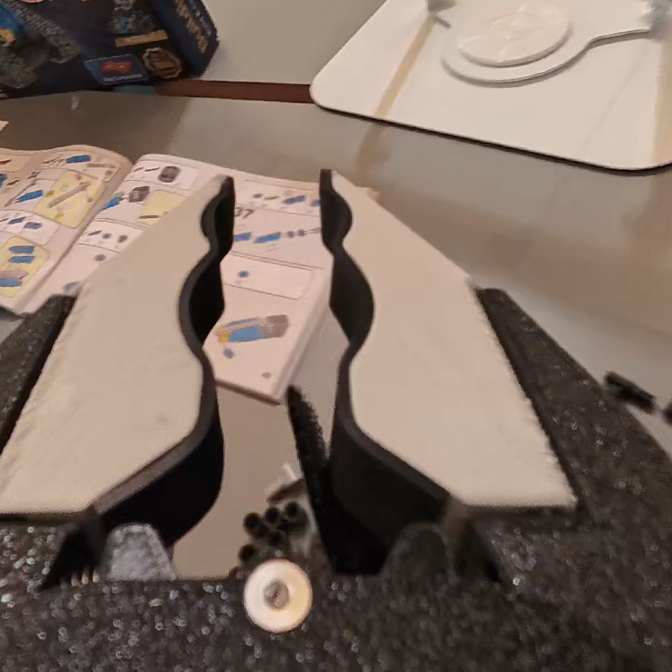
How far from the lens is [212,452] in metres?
0.077

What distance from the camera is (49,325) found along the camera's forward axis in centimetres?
8.5

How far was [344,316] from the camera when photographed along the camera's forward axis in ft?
0.370

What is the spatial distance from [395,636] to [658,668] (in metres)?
0.024

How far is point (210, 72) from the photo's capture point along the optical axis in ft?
1.349

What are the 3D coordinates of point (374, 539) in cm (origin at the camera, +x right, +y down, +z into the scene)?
(1.1, 6.8, 21.7)

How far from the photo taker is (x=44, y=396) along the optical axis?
2.96 inches

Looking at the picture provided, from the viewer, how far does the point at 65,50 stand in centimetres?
40.6

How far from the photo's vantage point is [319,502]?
224 mm

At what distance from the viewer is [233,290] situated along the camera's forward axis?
288 millimetres

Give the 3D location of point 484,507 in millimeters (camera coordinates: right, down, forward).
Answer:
(16, 18, 69)

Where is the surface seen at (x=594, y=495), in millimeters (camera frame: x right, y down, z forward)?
(29, 17, 71)

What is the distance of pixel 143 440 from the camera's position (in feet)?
0.234
